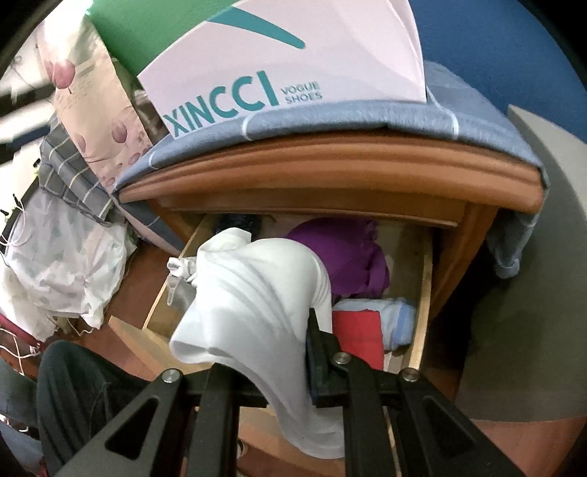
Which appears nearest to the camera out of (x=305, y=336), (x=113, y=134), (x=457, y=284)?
(x=305, y=336)

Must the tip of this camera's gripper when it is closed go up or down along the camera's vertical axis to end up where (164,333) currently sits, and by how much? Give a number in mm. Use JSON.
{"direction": "down", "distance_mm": 98}

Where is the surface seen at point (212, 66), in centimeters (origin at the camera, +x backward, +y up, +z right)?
(-14.6, 17.3, -7.2)

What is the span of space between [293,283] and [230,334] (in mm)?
44

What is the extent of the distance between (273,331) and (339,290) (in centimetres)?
16.9

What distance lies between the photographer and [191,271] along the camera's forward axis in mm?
310

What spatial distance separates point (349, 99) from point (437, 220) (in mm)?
122

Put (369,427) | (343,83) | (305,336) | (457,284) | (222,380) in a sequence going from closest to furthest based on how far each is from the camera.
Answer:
(369,427) < (222,380) < (305,336) < (343,83) < (457,284)

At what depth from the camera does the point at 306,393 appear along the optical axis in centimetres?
8.1

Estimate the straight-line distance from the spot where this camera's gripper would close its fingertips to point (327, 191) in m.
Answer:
0.104

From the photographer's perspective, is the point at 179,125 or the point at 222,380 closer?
the point at 222,380

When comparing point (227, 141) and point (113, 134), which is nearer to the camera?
point (227, 141)

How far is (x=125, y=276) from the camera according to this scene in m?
0.970

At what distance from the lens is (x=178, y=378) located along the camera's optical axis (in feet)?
0.213

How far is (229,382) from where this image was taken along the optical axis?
2.57 inches

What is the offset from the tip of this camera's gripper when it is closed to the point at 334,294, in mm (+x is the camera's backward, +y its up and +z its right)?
(-111, -8, 47)

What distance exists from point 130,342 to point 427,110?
343 mm

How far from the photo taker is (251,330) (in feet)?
0.247

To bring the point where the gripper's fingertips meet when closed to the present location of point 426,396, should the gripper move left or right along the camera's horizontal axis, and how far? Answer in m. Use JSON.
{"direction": "right", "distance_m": 0.044}

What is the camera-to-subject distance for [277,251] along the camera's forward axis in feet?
0.373

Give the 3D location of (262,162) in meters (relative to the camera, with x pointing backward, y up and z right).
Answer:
(-0.142, 0.061, -0.018)

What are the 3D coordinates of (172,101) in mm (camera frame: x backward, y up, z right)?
(-194, 178, -137)

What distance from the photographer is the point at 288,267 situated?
11.0cm

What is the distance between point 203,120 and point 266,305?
0.228 metres

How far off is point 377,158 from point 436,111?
0.047m

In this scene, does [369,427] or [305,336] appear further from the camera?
[305,336]

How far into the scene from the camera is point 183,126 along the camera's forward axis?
226 millimetres
